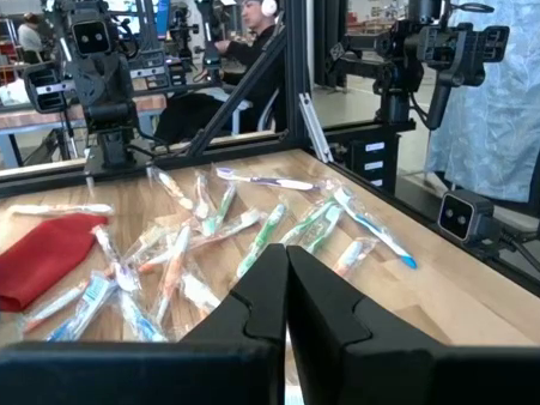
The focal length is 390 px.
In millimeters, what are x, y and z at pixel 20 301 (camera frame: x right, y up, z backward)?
(-254, -101, -379)

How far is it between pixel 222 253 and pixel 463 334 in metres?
0.26

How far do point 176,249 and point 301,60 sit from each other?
475mm

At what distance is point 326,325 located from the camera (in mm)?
68

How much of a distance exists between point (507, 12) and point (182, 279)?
6.349ft

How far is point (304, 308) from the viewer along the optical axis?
83 millimetres

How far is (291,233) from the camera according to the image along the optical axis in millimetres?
477

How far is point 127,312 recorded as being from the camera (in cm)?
35.5

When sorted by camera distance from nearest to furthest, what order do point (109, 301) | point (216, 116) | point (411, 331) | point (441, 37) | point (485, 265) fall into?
point (411, 331)
point (109, 301)
point (485, 265)
point (441, 37)
point (216, 116)

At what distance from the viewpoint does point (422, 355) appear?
39mm

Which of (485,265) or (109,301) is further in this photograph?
(485,265)

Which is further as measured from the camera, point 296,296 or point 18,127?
point 18,127

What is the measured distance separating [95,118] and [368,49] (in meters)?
0.61

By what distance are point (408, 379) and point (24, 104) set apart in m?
2.07

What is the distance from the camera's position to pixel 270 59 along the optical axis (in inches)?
28.74

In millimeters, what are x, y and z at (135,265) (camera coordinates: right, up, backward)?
(-151, -71, -428)

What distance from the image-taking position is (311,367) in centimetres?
7.9

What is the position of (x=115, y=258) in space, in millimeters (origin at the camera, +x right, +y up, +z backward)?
(-179, -65, -439)

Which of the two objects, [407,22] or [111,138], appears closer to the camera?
[111,138]

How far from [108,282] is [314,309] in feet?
1.17

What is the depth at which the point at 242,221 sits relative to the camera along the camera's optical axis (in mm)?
512

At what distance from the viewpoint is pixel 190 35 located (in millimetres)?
2394

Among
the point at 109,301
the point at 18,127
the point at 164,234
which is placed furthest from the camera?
the point at 18,127
